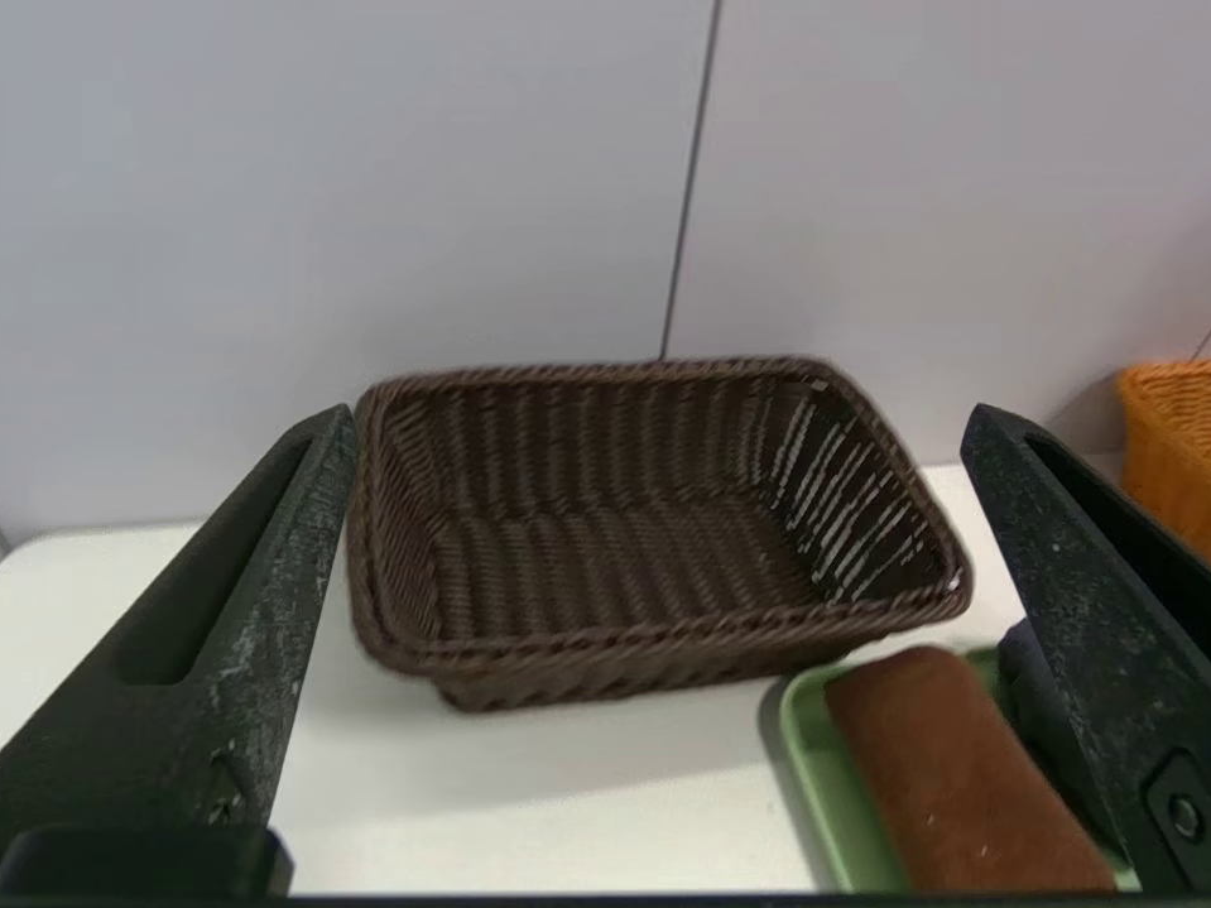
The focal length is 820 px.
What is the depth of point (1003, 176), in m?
0.461
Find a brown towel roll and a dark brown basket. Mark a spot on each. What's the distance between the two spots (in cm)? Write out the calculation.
Brown towel roll: pixel (986, 835), depth: about 34.0 cm
Dark brown basket: pixel (644, 525), depth: about 52.8 cm
Gap across the image: about 17.3 cm
Depth gap = 52.8 - 34.0 = 18.8 cm
Straight-line distance = sqrt(gap across the image^2 + depth gap^2) = sqrt(17.3^2 + 18.8^2) = 25.5 cm
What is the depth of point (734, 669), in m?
0.432
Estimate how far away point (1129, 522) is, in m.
0.091
